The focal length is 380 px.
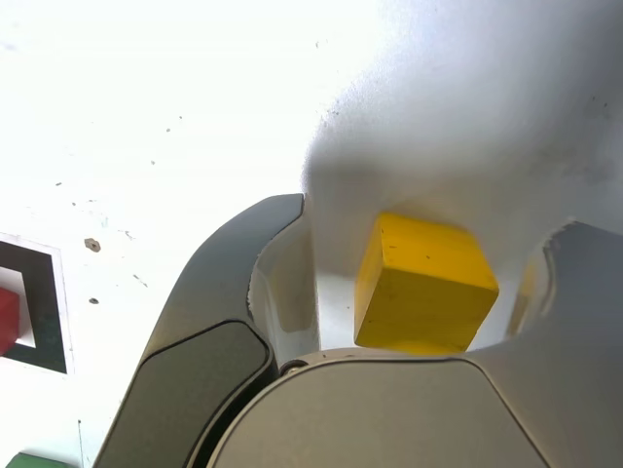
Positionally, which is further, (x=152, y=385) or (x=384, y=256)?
(x=384, y=256)

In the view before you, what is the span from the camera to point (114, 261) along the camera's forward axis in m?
0.190

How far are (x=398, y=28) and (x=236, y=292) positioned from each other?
0.102 meters

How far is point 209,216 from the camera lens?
0.558 ft

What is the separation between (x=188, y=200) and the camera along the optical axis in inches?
6.57

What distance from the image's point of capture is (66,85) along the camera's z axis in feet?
0.484

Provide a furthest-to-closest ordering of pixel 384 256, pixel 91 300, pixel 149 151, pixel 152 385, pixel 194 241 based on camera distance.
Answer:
pixel 91 300 → pixel 194 241 → pixel 149 151 → pixel 384 256 → pixel 152 385

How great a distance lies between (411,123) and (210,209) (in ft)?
0.298

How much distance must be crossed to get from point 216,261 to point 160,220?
9.8cm

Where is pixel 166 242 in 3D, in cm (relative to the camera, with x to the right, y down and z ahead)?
(-6.7, 0.4, 18.0)

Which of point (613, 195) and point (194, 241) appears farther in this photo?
point (194, 241)

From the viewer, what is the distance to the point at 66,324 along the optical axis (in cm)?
21.8

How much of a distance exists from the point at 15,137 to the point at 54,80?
0.117ft

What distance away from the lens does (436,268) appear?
5.02 inches

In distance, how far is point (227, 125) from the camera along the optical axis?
0.486ft

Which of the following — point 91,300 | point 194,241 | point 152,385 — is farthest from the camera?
point 91,300

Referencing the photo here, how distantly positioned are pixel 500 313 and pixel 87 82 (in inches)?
7.99

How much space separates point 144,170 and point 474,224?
0.141 metres

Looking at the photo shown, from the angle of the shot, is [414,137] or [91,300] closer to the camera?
[414,137]

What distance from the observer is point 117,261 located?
190 mm

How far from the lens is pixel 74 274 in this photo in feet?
0.648

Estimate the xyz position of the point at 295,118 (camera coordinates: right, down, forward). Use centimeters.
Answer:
(-0.5, -4.4, 14.4)

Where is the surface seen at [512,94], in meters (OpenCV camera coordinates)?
(0.070, -0.049, 0.130)
